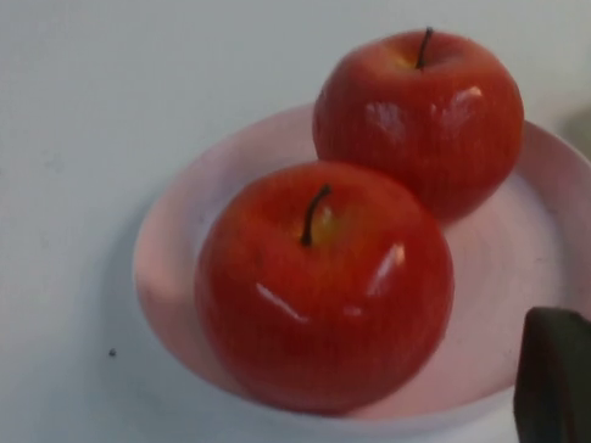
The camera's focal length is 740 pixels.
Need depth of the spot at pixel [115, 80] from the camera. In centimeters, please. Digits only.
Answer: 44.2
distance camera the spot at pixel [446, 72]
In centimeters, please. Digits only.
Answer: 26.1
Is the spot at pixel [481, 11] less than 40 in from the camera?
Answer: yep
